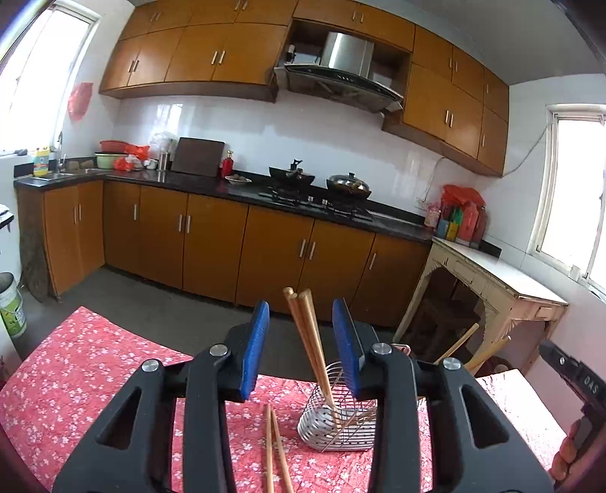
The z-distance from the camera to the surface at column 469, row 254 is 1.06 metres.
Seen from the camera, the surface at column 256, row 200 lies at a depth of 1.25 metres.
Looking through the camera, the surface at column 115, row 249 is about 1.32 metres away.
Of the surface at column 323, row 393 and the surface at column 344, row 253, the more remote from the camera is the surface at column 344, row 253.
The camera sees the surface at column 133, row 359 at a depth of 0.29 metres.
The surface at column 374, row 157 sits 1.73 metres from the camera.
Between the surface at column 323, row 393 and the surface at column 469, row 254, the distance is 1.24 metres.
